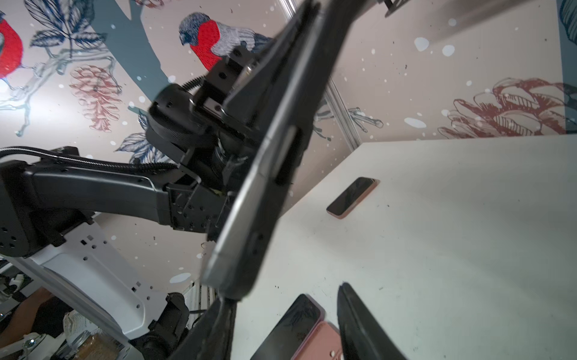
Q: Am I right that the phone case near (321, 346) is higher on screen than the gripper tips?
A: no
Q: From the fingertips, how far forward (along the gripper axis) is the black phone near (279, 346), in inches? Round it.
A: 5 inches
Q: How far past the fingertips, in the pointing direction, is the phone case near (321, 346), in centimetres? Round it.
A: 11 centimetres
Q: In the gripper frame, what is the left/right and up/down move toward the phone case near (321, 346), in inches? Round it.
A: right by 2 inches; down by 11 inches
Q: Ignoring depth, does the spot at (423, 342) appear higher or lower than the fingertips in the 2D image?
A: lower
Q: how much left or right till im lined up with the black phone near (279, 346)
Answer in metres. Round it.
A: left by 0.01 metres
